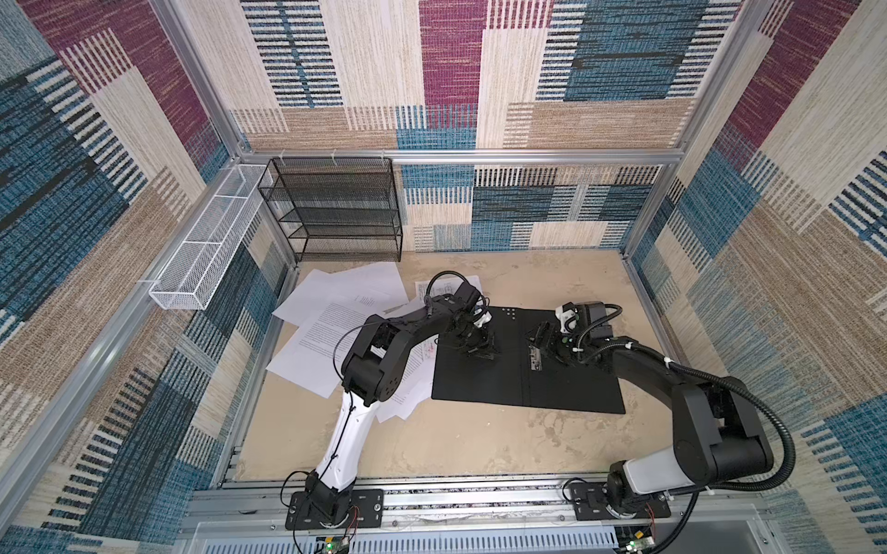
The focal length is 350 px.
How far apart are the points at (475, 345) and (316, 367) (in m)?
0.430
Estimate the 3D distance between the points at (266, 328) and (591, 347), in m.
0.953
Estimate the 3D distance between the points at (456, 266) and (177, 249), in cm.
76.3
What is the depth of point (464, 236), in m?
1.222
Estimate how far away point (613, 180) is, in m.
1.068
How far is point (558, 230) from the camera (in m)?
1.214
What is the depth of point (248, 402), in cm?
96.2
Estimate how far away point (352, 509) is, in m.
0.742
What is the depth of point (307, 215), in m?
1.137
